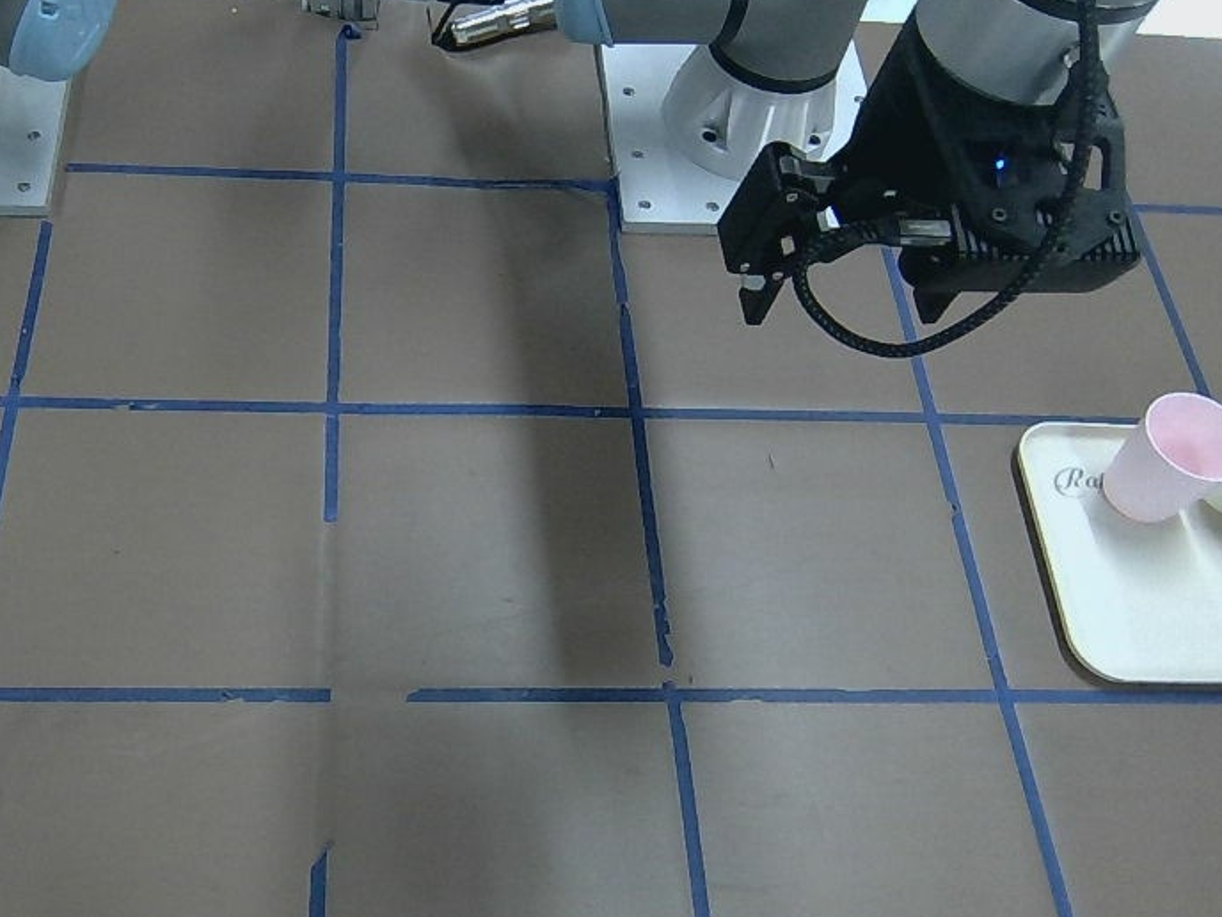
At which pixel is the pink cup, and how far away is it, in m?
(1185, 445), 0.934 m
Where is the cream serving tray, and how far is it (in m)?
(1166, 603), 0.915 m
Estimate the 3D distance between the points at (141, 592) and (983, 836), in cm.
60.2
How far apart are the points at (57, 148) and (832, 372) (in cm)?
69.0
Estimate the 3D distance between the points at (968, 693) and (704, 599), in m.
0.19
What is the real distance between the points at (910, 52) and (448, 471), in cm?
51.7
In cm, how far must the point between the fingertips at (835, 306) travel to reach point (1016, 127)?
16.3
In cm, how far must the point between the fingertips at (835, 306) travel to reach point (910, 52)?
16.6
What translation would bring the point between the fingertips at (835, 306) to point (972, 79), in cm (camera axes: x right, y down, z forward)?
-0.6, -5.5, -17.0
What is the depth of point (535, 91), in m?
1.15
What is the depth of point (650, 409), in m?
0.98
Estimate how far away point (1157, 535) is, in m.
0.94
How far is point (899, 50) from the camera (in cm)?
48.3
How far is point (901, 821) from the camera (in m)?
0.83
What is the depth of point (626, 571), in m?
0.91
